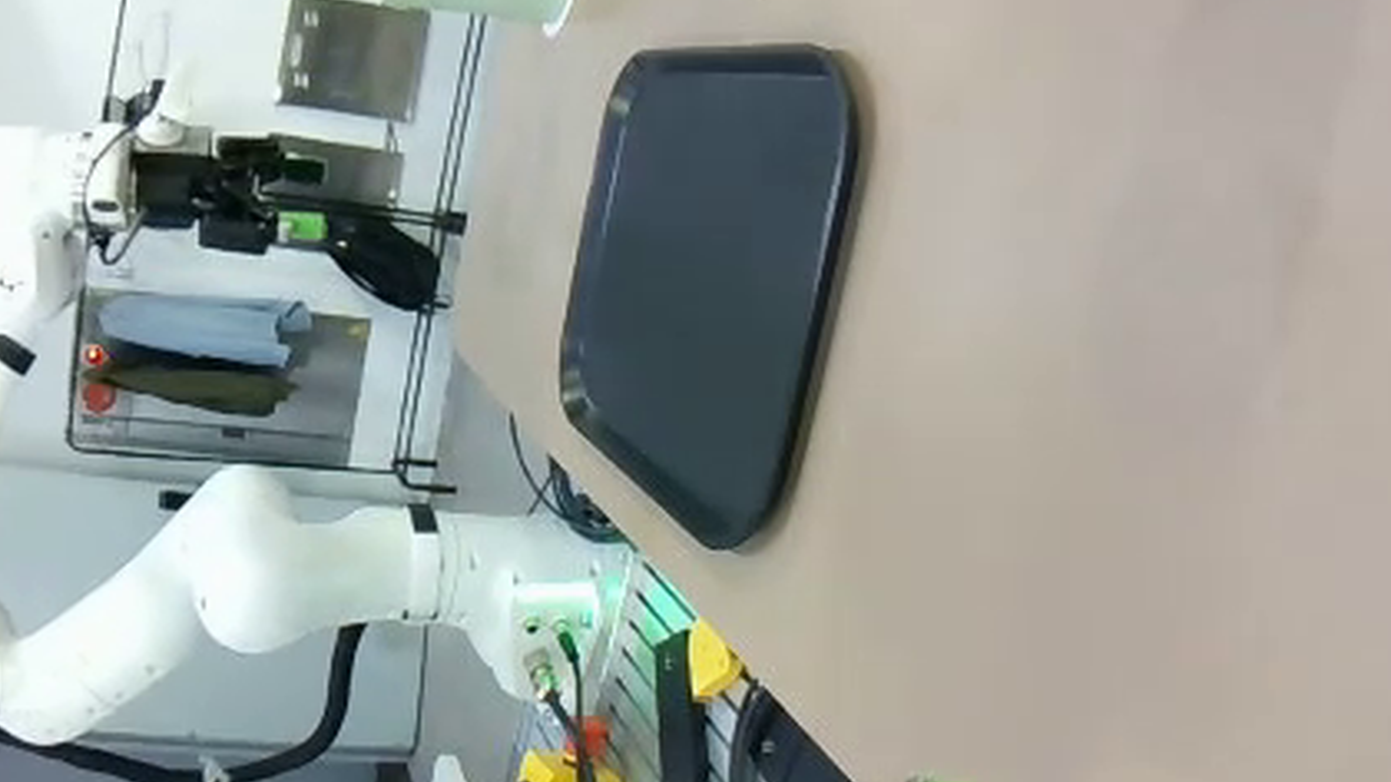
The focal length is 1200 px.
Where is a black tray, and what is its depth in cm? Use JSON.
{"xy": [726, 144], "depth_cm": 67.2}
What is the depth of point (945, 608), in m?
0.46
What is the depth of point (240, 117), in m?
4.15
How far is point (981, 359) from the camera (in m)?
0.45
